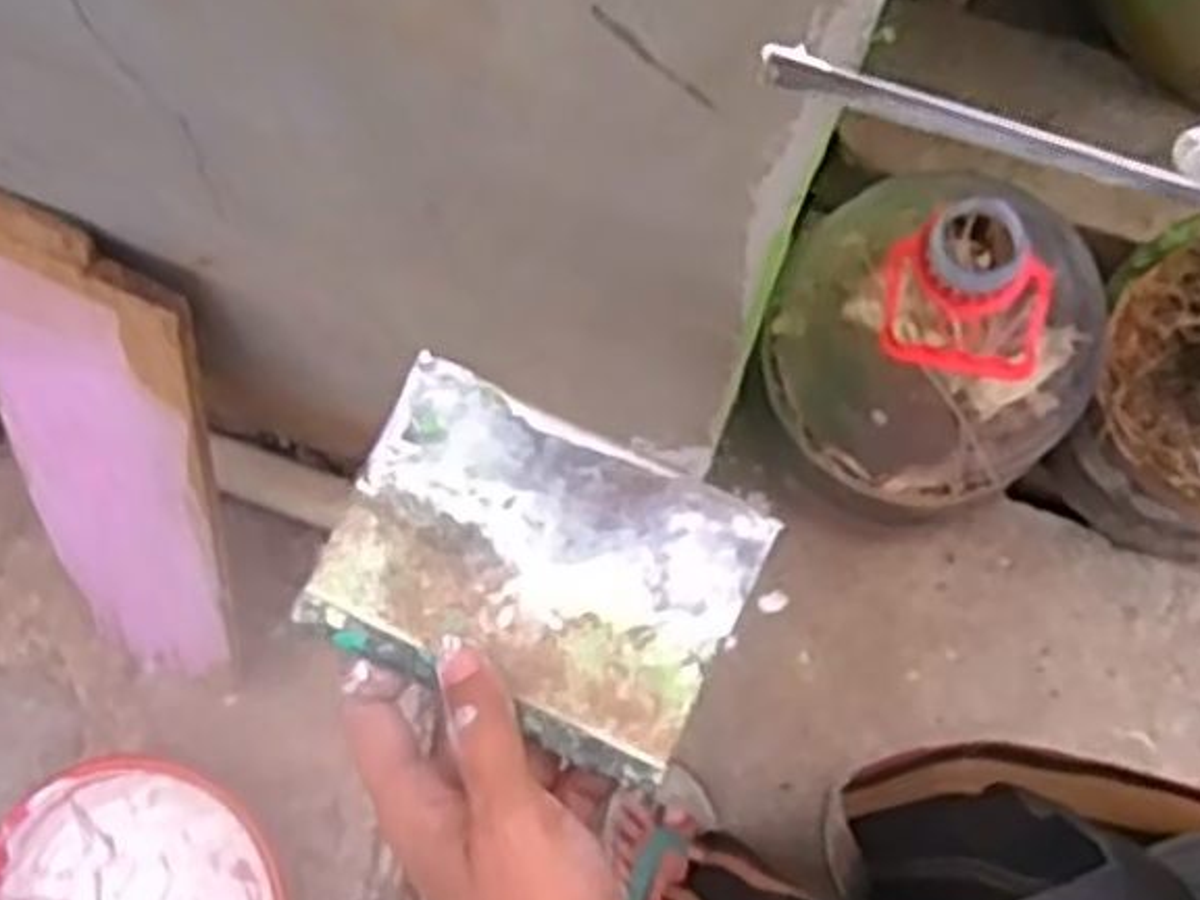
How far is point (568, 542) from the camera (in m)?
0.418
